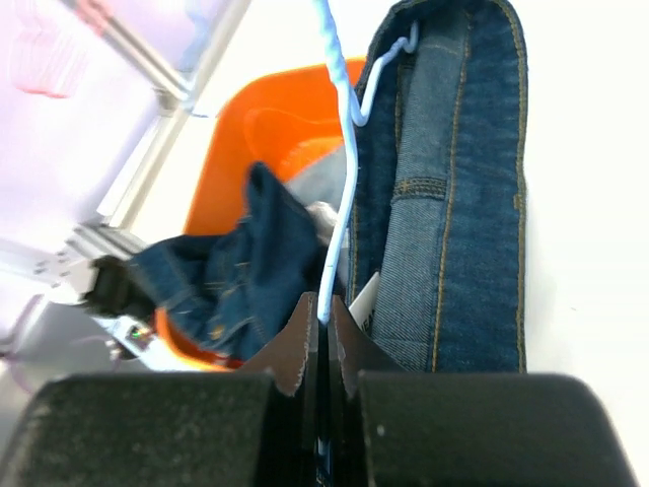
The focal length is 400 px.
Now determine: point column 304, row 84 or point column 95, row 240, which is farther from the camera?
point column 95, row 240

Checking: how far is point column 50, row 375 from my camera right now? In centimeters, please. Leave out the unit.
73.6

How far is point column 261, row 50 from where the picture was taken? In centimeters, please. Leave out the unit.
81.4

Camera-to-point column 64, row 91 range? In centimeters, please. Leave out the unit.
72.5

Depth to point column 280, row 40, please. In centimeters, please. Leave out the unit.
80.1

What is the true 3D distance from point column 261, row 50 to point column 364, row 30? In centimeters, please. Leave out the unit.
22.5

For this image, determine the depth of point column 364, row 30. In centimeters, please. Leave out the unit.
72.2

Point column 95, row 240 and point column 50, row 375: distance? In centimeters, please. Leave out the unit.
26.8

